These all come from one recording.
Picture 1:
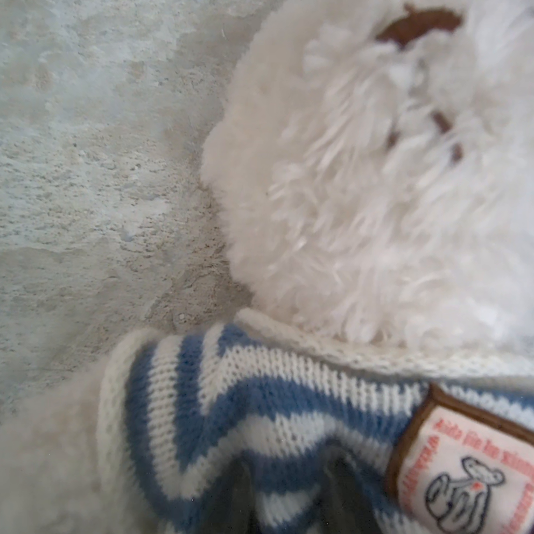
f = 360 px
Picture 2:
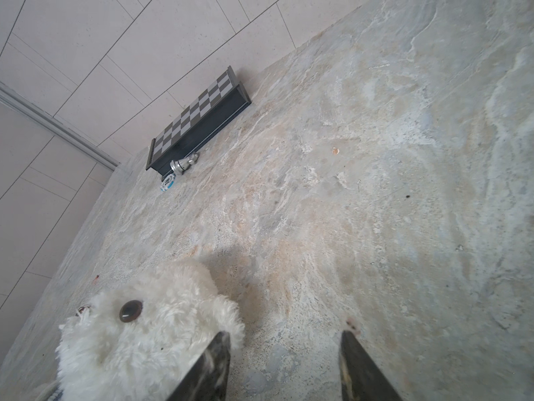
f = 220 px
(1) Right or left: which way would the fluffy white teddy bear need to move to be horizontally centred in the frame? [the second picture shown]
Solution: Right.
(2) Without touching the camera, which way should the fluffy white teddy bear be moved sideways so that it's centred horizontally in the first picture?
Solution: Left.
